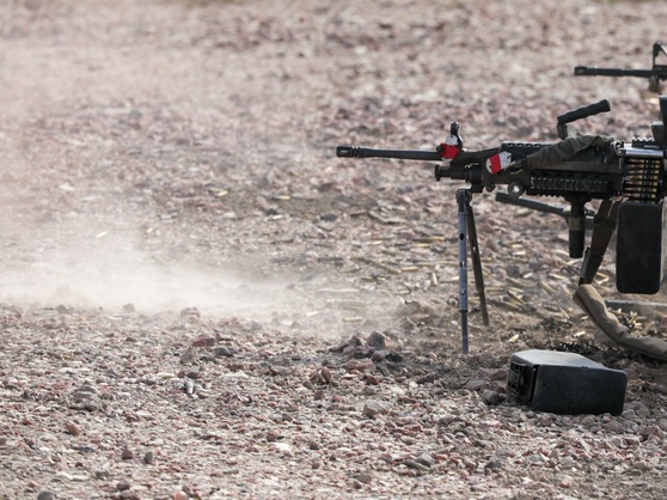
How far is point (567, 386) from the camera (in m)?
8.758
